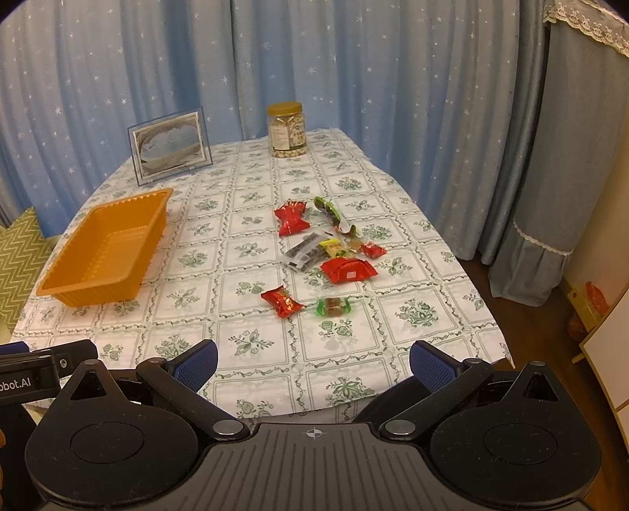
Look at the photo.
From the camera's viewpoint, the farther of the larger red pouch located at (348, 269) and pixel (281, 165) is pixel (281, 165).
distance from the larger red pouch located at (348, 269) to the red packet located at (282, 300) is roughly ten centimetres
Looking through the camera, the green-wrapped candy located at (333, 306) is about thirty-five centimetres away.
Of the red packet located at (282, 300) and pixel (77, 216), the camera is closer to the red packet located at (282, 300).
Pixel (281, 165) and the green-wrapped candy located at (333, 306) are forty-eight centimetres apart.
Of pixel (148, 155) and pixel (533, 301), the one in front from the camera's view is pixel (148, 155).
The z-distance from the camera to pixel (221, 348) is thirty-three centimetres.
The estimated distance from pixel (77, 216) to pixel (533, 301) is one hundred ninety-four centimetres.
